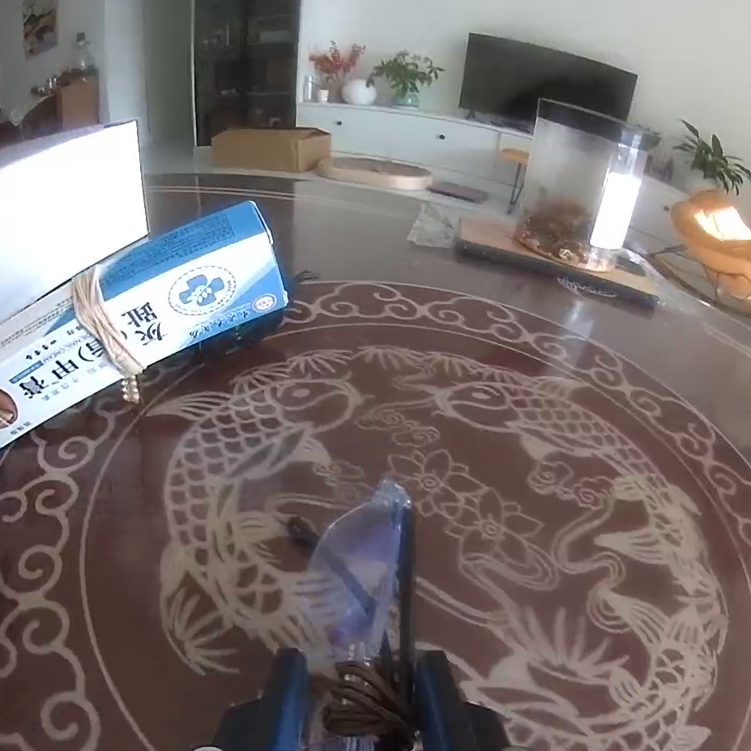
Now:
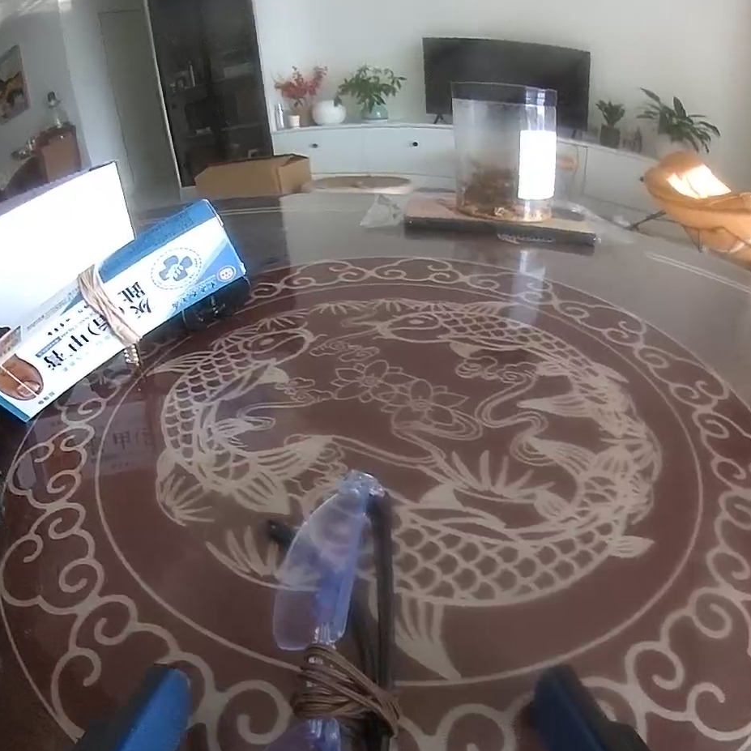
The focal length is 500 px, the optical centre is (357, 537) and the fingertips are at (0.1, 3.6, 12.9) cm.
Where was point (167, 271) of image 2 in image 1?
[190, 293]
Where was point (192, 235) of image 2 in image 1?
[230, 252]
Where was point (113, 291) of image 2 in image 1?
[115, 311]
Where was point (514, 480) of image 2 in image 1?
[589, 653]
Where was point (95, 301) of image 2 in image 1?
[90, 322]
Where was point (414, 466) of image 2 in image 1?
[483, 623]
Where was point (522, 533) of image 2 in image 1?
[593, 725]
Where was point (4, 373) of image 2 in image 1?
out of view
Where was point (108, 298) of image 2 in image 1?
[109, 319]
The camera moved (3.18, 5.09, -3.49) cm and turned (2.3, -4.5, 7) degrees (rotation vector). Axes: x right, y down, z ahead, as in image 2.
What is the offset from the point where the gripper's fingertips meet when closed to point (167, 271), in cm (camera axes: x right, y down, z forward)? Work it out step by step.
Match in image 1: (190, 293)
Lens distortion: too large to triangulate
Depth by eye: about 19.3 cm
Right of the camera: about -8.7 cm
Down from the camera: about -12.1 cm
Offset = (right, down, depth) - fingertips = (-8.7, -12.1, 19.3) - (0.1, 3.6, 12.9) = (-8.8, -15.7, 6.4) cm
If I closed now, would that point be between the fingertips? no
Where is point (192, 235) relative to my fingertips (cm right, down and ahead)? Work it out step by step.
Match in image 1: (230, 252)
Lens distortion: too large to triangulate
Depth by eye: about 18.3 cm
Right of the camera: about -7.3 cm
Down from the camera: about -13.4 cm
Offset = (right, down, depth) - fingertips = (-7.3, -13.4, 18.3) - (0.1, 3.6, 12.9) = (-7.4, -17.0, 5.4) cm
If I closed now, would that point be between the fingertips? no
